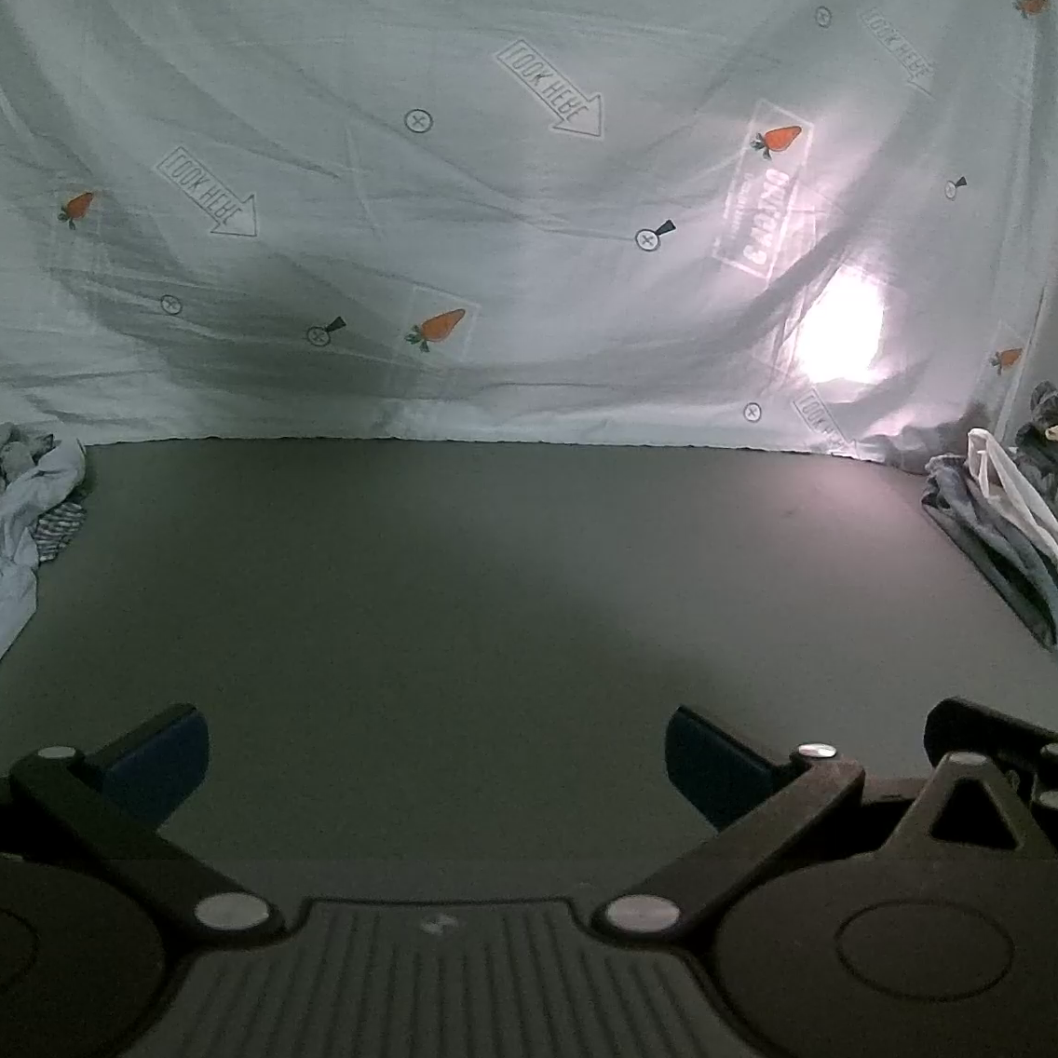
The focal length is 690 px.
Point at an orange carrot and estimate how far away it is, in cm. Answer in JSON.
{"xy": [429, 332], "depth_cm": 76.9}
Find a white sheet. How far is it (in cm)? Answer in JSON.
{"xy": [383, 101], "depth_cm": 63.0}
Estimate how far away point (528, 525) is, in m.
0.671
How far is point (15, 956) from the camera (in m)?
0.045
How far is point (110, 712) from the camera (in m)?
0.449
